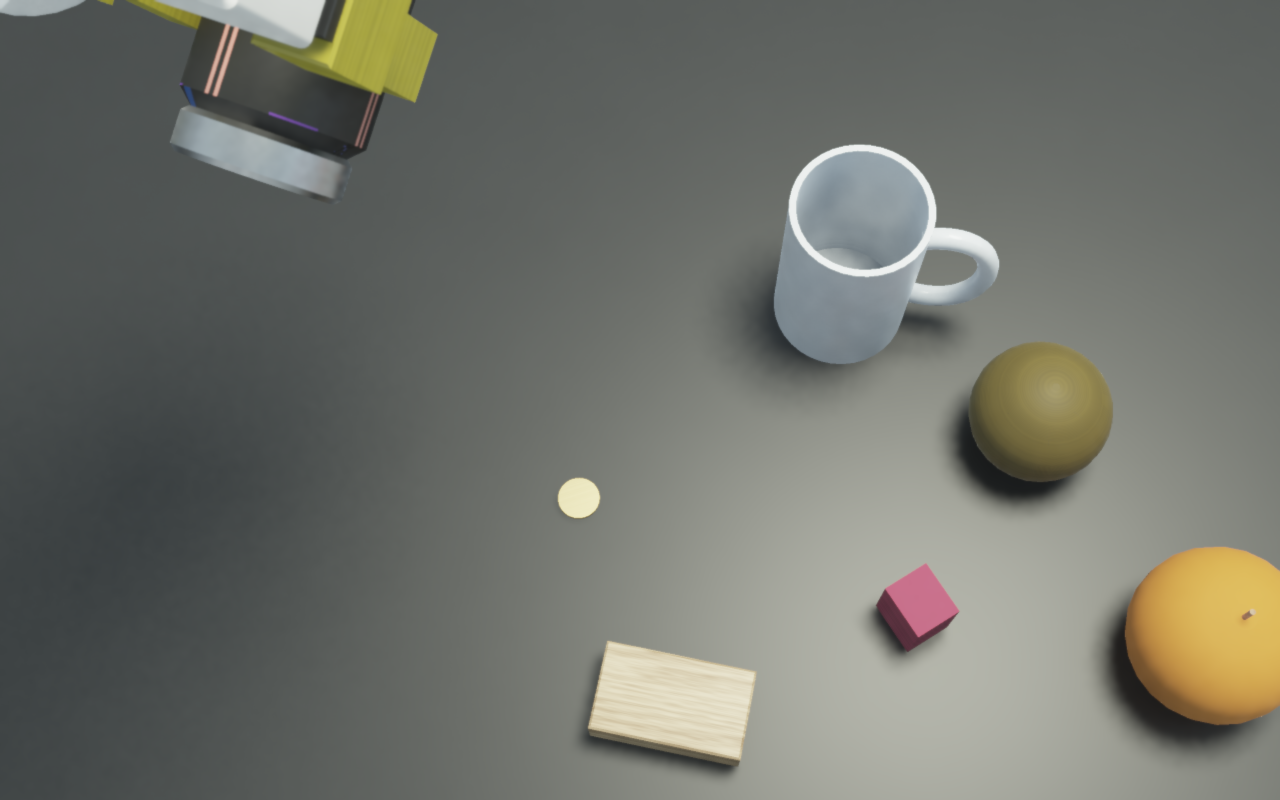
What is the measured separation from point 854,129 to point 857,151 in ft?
0.42

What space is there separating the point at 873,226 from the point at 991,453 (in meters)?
0.13

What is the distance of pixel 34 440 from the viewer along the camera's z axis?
794 millimetres

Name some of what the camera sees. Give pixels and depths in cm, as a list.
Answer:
- coin (578,498): 77.8 cm
- block (672,703): 72.1 cm

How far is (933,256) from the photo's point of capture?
2.698ft

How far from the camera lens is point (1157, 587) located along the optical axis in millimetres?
705

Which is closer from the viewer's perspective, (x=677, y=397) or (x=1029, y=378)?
(x=1029, y=378)

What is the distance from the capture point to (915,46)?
0.87 metres

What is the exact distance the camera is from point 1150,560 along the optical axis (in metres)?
0.77

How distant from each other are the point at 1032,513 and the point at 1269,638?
0.13m

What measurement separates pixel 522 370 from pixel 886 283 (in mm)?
195

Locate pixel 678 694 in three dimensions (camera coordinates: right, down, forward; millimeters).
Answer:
(17, 134, 723)

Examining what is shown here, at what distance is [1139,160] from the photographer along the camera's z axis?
2.756 feet

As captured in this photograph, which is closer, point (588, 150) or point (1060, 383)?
point (1060, 383)

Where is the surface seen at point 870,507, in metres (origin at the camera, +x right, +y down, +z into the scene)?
(0.112, 0.052, 0.776)

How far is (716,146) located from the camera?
84.6 centimetres

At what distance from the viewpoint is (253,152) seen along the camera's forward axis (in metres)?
0.48
